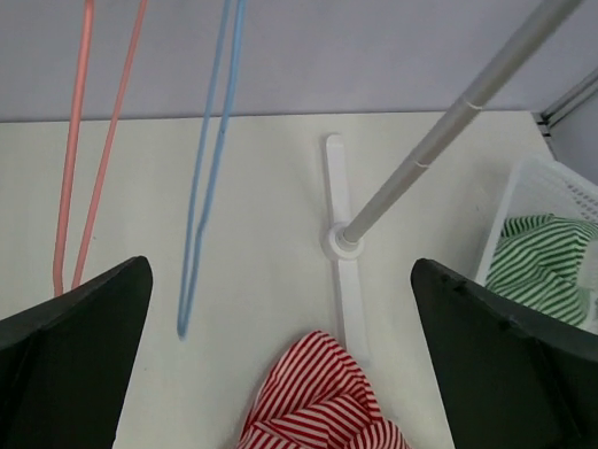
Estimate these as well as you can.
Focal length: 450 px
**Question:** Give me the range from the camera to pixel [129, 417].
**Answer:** 51 centimetres

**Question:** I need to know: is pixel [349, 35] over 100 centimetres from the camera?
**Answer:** no

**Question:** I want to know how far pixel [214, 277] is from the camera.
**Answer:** 60 centimetres

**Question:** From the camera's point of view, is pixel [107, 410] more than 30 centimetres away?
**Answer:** no

